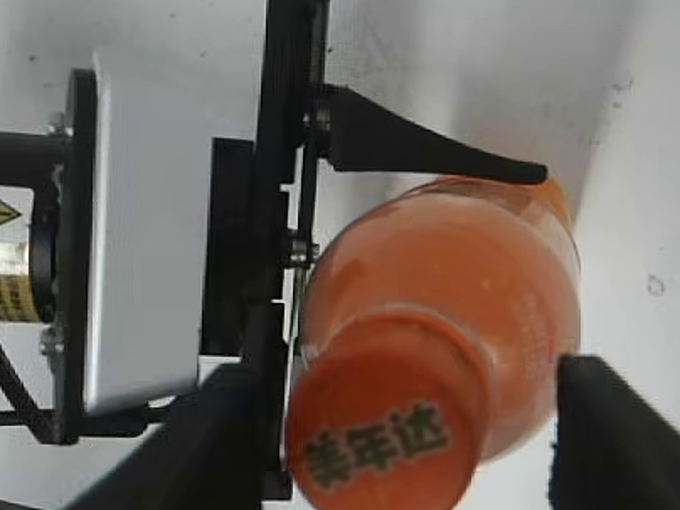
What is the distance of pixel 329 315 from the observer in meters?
0.167

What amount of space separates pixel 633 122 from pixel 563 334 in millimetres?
192

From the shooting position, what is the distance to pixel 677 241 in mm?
326

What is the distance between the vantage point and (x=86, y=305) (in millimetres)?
175

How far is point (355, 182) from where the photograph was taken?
361 millimetres

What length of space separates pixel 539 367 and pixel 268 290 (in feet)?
0.347

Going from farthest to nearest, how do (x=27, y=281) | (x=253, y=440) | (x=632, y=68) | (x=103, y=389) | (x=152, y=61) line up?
(x=152, y=61)
(x=632, y=68)
(x=27, y=281)
(x=103, y=389)
(x=253, y=440)

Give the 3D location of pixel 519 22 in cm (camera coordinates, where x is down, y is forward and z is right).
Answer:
(-9.5, 33.2, 7.3)

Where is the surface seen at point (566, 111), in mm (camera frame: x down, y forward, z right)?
(-59, 332, 93)

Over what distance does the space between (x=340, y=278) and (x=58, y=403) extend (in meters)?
0.067

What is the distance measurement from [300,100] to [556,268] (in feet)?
0.346

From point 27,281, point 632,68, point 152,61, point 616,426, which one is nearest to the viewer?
point 616,426

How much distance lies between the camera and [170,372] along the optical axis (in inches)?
7.07

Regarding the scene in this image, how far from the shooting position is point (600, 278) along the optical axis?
1.105ft

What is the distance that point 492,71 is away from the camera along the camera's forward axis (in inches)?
13.32

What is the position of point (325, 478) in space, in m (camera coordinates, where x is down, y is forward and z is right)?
(0.033, 0.123, -0.002)

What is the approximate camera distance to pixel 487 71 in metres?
0.339

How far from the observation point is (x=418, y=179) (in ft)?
1.150

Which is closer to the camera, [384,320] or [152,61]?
[384,320]

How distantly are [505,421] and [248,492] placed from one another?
47 mm

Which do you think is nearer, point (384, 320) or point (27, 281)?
point (384, 320)

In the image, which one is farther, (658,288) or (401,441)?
(658,288)

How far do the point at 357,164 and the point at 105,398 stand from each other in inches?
4.08
